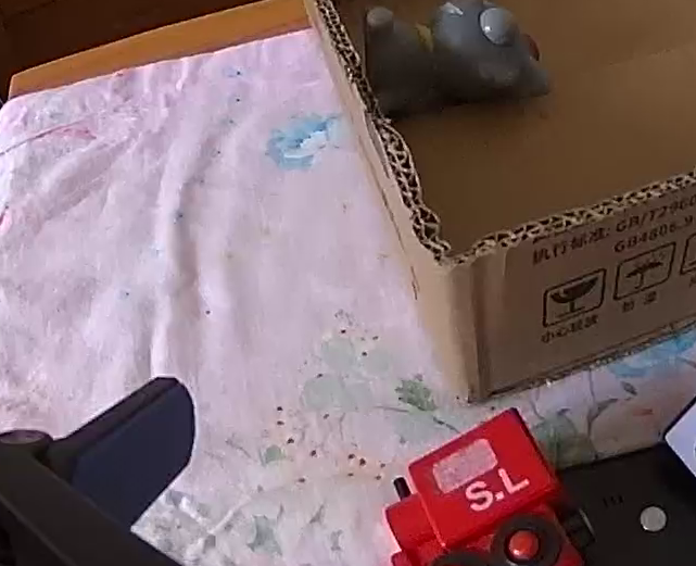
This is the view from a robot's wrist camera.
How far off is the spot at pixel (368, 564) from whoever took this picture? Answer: approximately 0.237 meters
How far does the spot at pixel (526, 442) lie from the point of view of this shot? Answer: approximately 0.216 meters
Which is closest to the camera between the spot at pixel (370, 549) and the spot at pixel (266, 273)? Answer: the spot at pixel (370, 549)
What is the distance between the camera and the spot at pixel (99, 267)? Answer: approximately 0.332 meters
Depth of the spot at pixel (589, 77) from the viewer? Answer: approximately 0.333 meters
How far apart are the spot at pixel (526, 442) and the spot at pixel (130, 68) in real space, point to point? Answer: approximately 0.305 meters
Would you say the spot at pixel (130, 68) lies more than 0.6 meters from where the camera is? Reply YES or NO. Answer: NO
